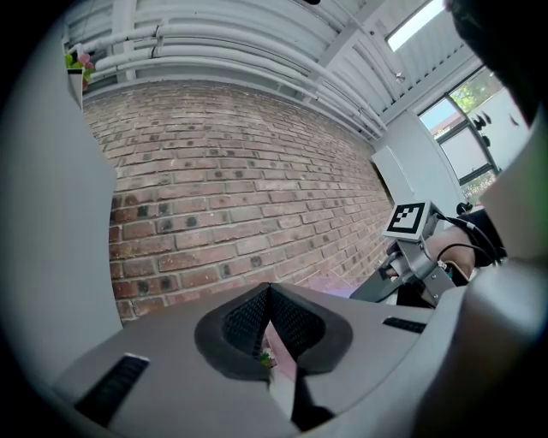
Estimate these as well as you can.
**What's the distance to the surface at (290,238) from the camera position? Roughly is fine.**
20 inches

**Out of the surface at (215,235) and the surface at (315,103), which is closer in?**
the surface at (215,235)

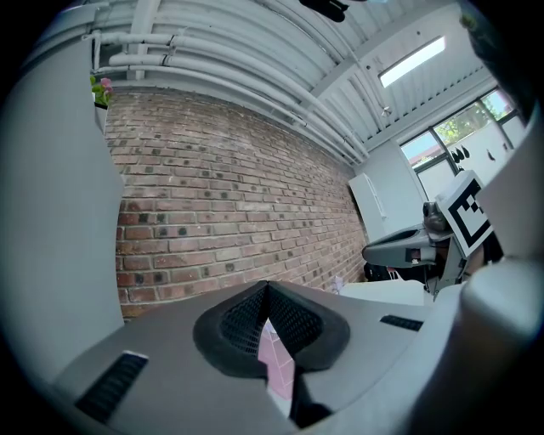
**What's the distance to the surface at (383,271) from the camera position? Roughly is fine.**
36 inches

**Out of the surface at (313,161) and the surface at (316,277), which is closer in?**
the surface at (316,277)

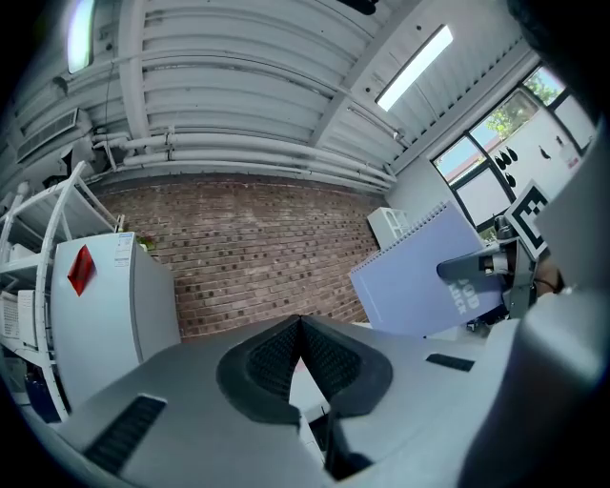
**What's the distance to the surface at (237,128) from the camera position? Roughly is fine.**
48 inches

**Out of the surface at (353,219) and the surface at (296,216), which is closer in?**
the surface at (296,216)

